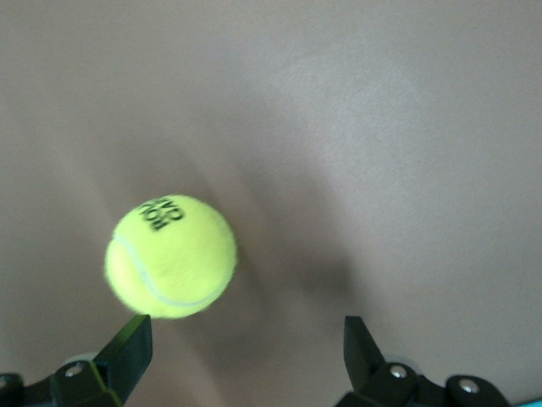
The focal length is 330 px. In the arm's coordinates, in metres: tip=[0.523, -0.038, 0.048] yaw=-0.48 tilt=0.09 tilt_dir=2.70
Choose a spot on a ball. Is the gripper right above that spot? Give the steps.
Ball: at (172, 258)
Going straight down, the gripper lands at: (262, 288)
Error right in the picture ≈ -0.033 m
Error up in the picture ≈ 0.038 m
Picture right, in the arm's axes = (cos(yaw), sin(yaw)) = (cos(-0.48), sin(-0.48)) = (0.887, -0.462)
Picture up, in the arm's axes = (-sin(yaw), cos(yaw)) = (0.462, 0.887)
Move = error right × picture right + error up × picture up = -0.033 × (0.887, -0.462) + 0.038 × (0.462, 0.887) = (-0.012, 0.049) m
New position = tip + move = (0.523, -0.038) + (-0.012, 0.049) = (0.511, 0.011) m
Length of the move = √((-0.012)² + 0.049²) = 0.050 m
Lined up (within 0.02 m)? 0.050 ≥ 0.02, so no
